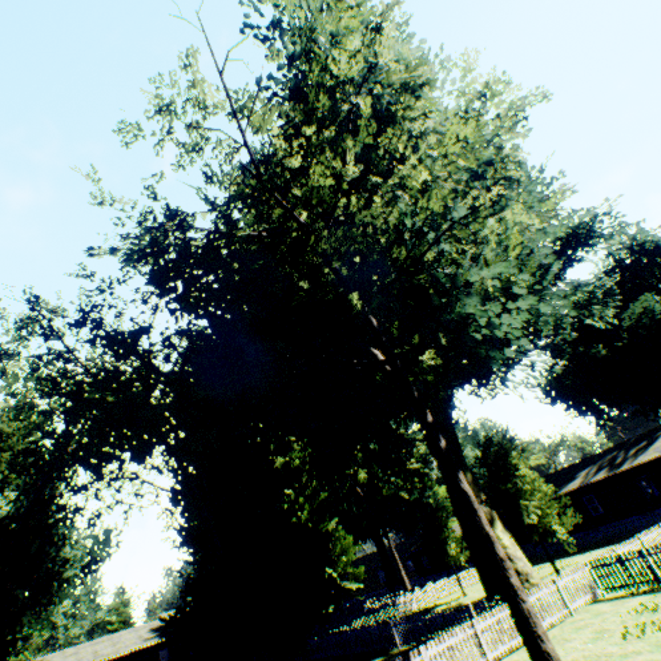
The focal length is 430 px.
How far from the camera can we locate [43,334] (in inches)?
670

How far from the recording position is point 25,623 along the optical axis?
133ft

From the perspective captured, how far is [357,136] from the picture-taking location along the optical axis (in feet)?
66.3

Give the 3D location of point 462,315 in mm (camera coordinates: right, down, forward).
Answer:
(5634, -722, 18761)

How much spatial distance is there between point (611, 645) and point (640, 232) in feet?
181

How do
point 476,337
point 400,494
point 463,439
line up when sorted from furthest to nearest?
point 463,439, point 400,494, point 476,337

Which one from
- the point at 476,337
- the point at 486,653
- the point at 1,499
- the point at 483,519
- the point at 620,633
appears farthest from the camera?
the point at 1,499

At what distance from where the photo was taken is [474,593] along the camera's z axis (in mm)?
35349

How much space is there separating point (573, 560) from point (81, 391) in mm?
35735

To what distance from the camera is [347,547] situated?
166ft

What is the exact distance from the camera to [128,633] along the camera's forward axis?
164ft

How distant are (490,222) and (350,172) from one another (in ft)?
36.9

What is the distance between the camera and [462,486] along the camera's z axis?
12856mm

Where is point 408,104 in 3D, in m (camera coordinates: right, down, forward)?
(2.33, -6.87, 12.71)

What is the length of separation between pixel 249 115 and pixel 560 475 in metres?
46.5

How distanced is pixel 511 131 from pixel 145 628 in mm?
62644

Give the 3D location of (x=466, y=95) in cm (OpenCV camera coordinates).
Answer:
(449, -793, 1418)

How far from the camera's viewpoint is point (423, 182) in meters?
14.3

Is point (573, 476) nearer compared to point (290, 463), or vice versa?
point (573, 476)

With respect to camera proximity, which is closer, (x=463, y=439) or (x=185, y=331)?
(x=185, y=331)

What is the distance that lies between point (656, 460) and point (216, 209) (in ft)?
132

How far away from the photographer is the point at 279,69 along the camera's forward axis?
18.6 m

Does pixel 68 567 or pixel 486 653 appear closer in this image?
pixel 486 653
